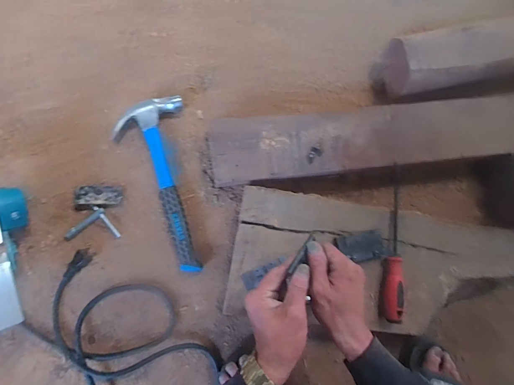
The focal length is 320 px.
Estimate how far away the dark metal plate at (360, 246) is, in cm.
54.0
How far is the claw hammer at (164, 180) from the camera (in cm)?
57.5
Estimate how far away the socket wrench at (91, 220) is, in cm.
56.0
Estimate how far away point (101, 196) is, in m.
0.558
